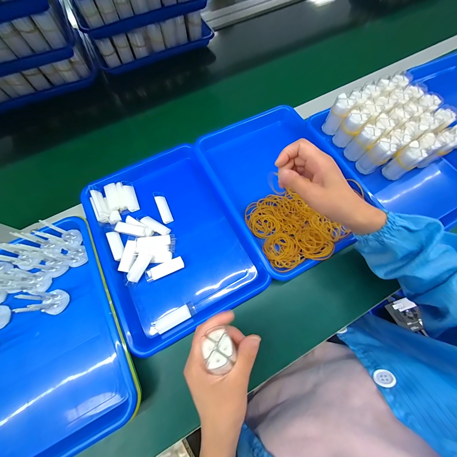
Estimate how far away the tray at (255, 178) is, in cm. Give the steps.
Endpoints: (229, 125), (316, 263)
Physical size ≈ 33.4 cm
Size in pixels = √((316 - 229)² + (263 - 125)²) = 163 px
Focal length ≈ 200 px
Distance = focal length · physical size / size in pixels = 200 · 33.4 / 163 = 41.0 cm
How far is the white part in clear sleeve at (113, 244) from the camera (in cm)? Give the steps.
Endpoints: (110, 231), (119, 261)
Physical size ≈ 5.7 cm
Size in pixels = √((119 - 110)² + (261 - 231)²) = 31 px
Distance = focal length · physical size / size in pixels = 200 · 5.7 / 31 = 36.8 cm
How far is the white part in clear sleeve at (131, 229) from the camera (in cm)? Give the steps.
Endpoints: (114, 226), (153, 233)
Physical size ≈ 7.1 cm
Size in pixels = √((153 - 114)² + (233 - 226)²) = 40 px
Distance = focal length · physical size / size in pixels = 200 · 7.1 / 40 = 35.5 cm
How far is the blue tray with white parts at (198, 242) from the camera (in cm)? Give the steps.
Endpoints: (103, 177), (193, 331)
Physical size ≈ 33.5 cm
Size in pixels = √((193 - 103)² + (331 - 177)²) = 178 px
Distance = focal length · physical size / size in pixels = 200 · 33.5 / 178 = 37.6 cm
